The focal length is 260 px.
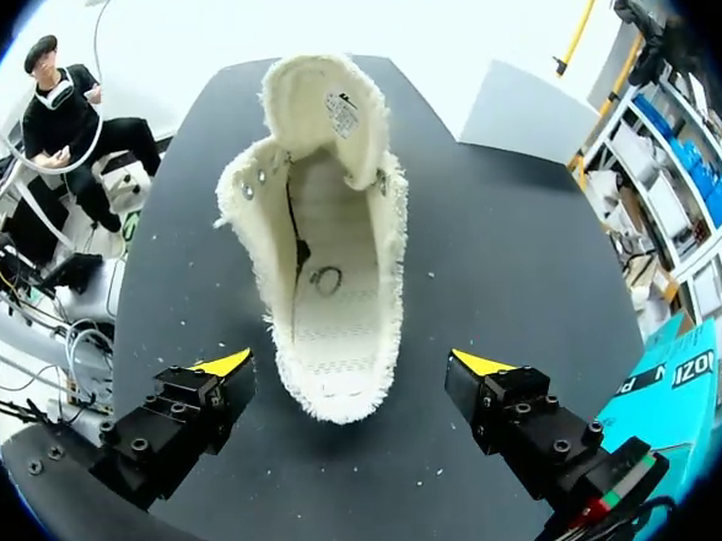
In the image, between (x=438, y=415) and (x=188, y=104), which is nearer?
(x=438, y=415)

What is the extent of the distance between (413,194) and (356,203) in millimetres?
66

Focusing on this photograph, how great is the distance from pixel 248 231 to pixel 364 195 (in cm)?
13.6

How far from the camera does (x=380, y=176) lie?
0.131 meters

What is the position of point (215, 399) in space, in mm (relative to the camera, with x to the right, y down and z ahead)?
(-48, 44, 69)

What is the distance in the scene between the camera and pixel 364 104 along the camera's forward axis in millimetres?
116

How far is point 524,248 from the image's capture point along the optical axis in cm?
24.6

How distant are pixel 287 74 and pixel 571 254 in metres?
0.358

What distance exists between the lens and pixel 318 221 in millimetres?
215

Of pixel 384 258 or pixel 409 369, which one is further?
pixel 409 369

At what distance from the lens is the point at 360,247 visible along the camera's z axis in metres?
0.207

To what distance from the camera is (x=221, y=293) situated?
0.184 metres

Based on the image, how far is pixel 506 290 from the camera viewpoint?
218 millimetres

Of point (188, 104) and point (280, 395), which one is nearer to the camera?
point (280, 395)

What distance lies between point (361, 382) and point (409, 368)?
40 millimetres

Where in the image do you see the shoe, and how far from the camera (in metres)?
(329, 245), 0.204 metres

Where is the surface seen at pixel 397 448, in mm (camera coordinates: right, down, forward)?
(26, 124, 149)

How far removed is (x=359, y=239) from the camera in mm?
209
